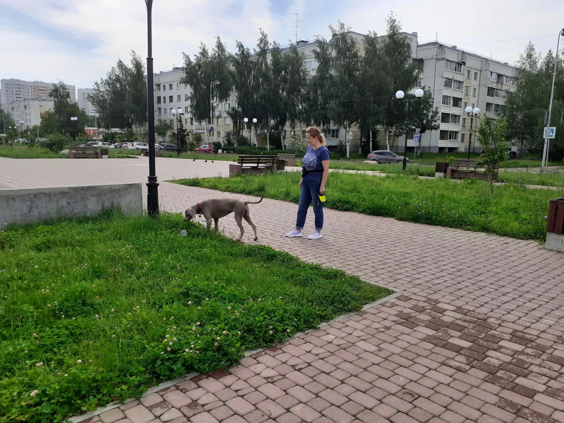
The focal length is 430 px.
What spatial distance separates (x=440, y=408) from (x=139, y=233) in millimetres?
5122

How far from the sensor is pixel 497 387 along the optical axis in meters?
3.05

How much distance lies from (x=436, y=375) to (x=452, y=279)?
2.53 metres

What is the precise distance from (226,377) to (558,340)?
9.52 feet

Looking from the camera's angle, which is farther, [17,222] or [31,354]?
[17,222]

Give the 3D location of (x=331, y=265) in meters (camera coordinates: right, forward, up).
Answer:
(0.68, 5.90, -0.74)

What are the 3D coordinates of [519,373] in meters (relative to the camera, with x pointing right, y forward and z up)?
(1.78, 3.24, -1.22)

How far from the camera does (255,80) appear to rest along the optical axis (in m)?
51.0

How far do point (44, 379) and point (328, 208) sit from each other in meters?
8.60

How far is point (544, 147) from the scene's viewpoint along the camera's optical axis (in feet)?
114

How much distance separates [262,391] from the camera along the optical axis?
9.71ft

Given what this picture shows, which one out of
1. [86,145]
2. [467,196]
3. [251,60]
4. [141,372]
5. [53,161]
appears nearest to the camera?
[141,372]

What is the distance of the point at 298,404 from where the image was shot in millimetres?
2812

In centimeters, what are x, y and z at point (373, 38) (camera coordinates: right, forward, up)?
(884, 4169, 1668)

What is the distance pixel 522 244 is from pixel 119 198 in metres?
7.21

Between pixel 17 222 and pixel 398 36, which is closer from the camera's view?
pixel 17 222

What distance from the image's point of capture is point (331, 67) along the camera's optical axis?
4450 cm

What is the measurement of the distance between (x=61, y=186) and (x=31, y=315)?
4386 mm

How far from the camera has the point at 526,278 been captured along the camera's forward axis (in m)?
5.53

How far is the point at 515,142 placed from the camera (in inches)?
1984

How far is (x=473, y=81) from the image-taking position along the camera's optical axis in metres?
64.4

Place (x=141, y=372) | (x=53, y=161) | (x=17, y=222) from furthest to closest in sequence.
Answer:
(x=53, y=161) > (x=17, y=222) > (x=141, y=372)

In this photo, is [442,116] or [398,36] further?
[442,116]
